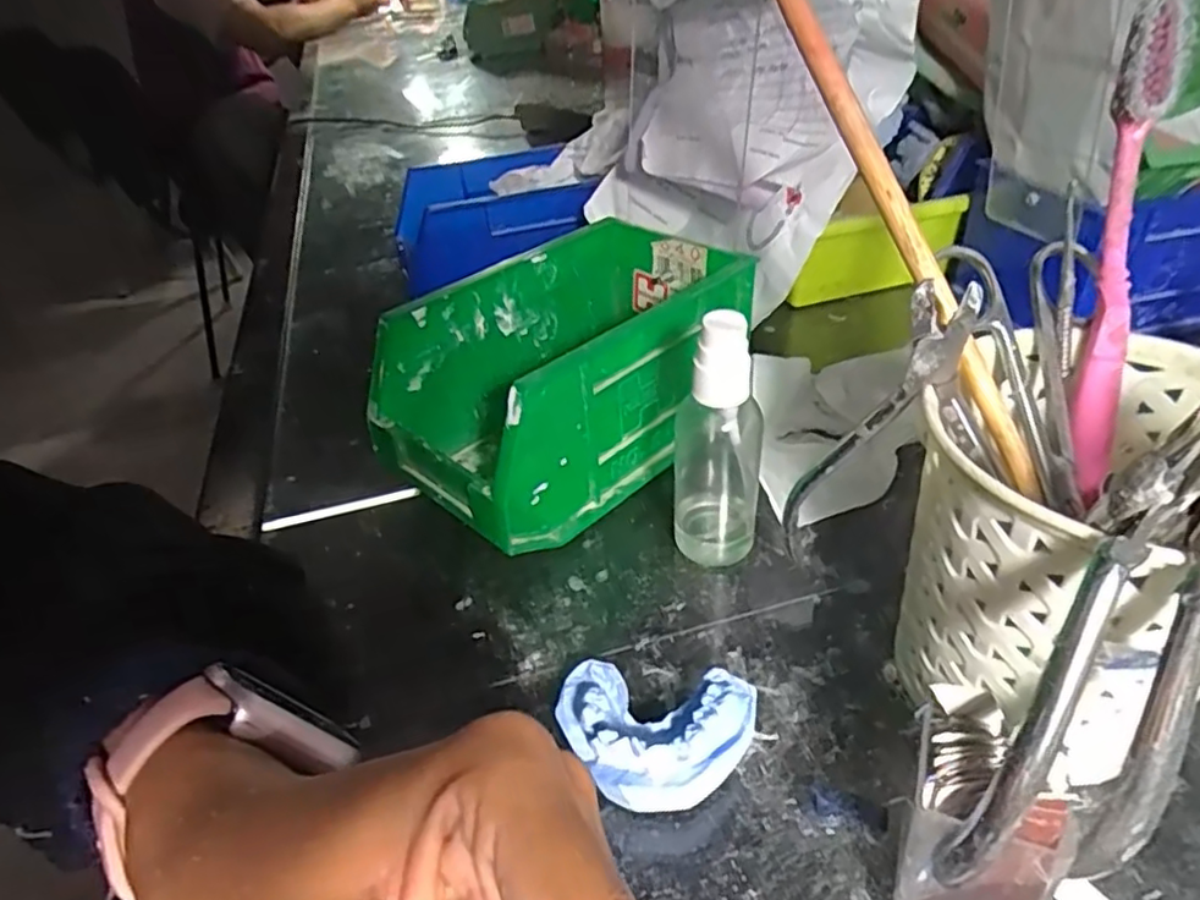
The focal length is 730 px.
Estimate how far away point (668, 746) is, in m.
0.23
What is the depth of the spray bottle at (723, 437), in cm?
29.2
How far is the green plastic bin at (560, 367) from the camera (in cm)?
35.7
